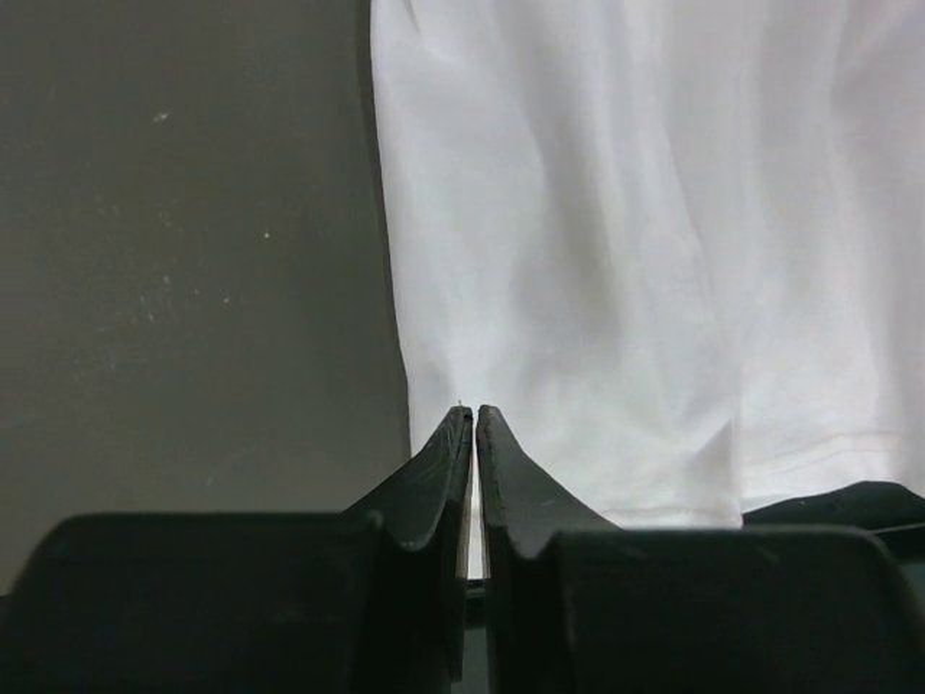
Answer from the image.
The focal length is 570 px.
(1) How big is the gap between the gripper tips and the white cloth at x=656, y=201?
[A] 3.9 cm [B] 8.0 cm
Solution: [B]
